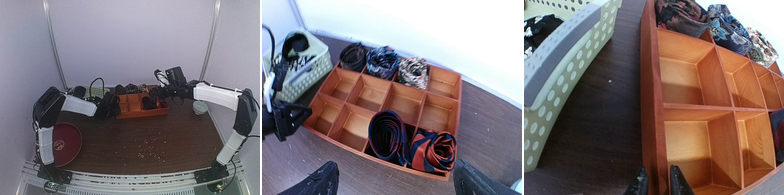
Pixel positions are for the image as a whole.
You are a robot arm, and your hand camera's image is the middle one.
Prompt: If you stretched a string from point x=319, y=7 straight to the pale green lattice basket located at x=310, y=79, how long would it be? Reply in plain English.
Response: The estimated distance from the pale green lattice basket located at x=310, y=79 to point x=319, y=7 is 35.8 cm.

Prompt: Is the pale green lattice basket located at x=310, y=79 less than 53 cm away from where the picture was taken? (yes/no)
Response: yes

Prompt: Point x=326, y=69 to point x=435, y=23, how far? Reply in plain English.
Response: The vector from point x=326, y=69 to point x=435, y=23 has a length of 34.7 cm.

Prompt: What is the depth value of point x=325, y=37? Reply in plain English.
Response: The photo places point x=325, y=37 at a depth of 51.6 cm.

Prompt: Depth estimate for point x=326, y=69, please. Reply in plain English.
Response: From the lens, point x=326, y=69 is about 38.5 cm away.

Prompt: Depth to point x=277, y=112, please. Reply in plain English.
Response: The distance from the camera to point x=277, y=112 is 18.3 cm.

